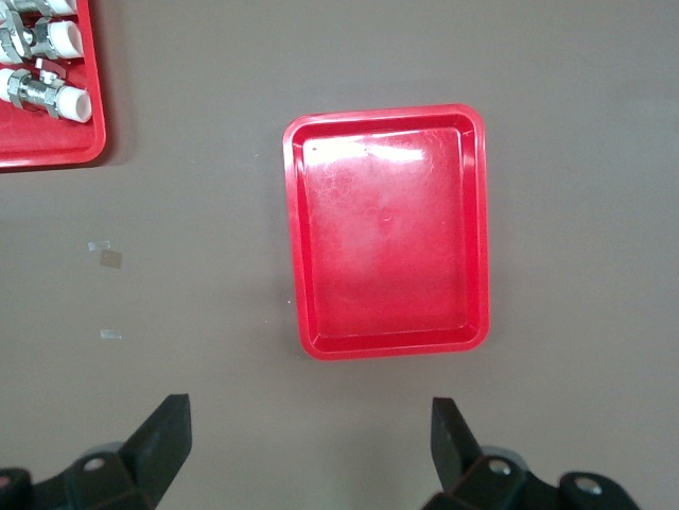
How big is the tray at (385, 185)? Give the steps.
True span ≈ 33.0 cm
Edge pixels: (381, 110), (400, 354)
Span in the image = √((400 - 381)² + (354 - 110)²) = 245 px
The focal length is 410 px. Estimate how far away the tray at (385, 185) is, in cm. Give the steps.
Distance = focal length · true span / span in the image = 410 · 33.0 / 245 = 55.2 cm
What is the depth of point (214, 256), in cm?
58.3
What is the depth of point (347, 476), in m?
0.63
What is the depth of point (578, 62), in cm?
54.7
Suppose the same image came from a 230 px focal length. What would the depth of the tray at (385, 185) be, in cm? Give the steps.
Distance = focal length · true span / span in the image = 230 · 33.0 / 245 = 31.0 cm
